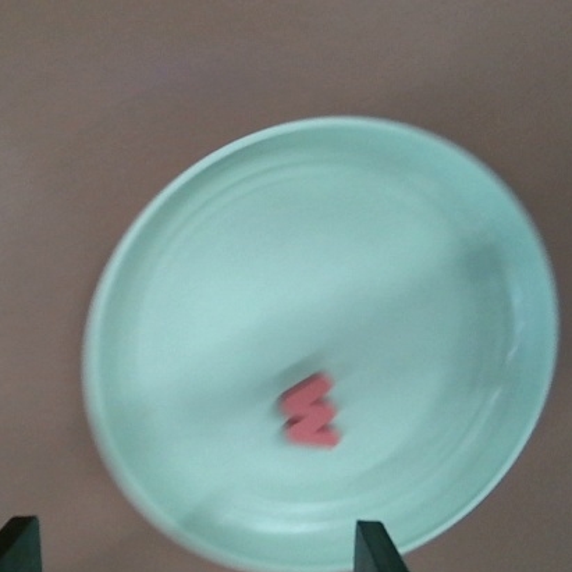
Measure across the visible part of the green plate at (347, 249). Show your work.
Physical size ≈ 19.9 cm
Edge pixels: (91, 421), (549, 269)
Size in pixels = sqrt((549 - 91)^2 + (421 - 269)^2) = 483 px
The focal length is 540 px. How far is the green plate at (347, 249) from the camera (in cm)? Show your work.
Distance from the camera = focal length * physical size / size in pixels = 540 * 19.9 / 483 = 22.2 cm
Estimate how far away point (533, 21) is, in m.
0.218
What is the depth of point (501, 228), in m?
0.221
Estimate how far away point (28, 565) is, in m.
0.141
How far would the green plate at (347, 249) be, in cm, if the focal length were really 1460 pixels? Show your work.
Distance from the camera = focal length * physical size / size in pixels = 1460 * 19.9 / 483 = 60.2 cm
